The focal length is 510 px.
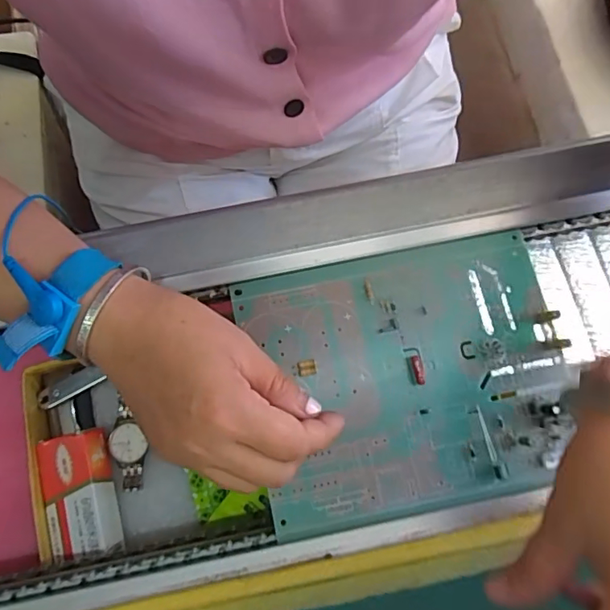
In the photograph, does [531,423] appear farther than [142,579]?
Yes

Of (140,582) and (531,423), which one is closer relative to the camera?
(140,582)

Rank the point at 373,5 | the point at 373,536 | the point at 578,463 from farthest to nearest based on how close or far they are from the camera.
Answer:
1. the point at 373,536
2. the point at 373,5
3. the point at 578,463

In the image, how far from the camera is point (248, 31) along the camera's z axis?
280 mm

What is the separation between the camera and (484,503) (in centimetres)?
30.8

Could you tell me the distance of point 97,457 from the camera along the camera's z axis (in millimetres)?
348

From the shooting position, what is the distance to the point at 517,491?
1.014ft

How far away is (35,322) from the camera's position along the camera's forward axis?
0.232m

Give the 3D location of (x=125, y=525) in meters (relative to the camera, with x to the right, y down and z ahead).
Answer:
(-0.125, 0.151, 0.359)

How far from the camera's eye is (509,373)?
1.054 feet

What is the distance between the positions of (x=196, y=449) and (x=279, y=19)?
22.8 cm

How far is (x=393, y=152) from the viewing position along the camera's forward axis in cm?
48.4

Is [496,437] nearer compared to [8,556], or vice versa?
[496,437]

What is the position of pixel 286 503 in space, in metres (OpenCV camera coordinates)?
(-0.012, 0.110, 0.300)

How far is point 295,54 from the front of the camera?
30.3 cm

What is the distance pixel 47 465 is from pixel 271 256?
0.213m

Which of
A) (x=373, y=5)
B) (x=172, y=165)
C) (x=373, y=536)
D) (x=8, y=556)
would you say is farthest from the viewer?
(x=172, y=165)

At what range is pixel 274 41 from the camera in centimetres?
28.9

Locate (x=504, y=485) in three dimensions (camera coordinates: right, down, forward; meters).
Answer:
(0.109, 0.098, 0.310)

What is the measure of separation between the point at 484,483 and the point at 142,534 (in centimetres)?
22.6

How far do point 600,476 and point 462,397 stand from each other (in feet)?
0.318

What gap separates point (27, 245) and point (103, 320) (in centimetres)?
5.8

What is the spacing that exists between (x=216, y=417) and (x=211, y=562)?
4.49 inches
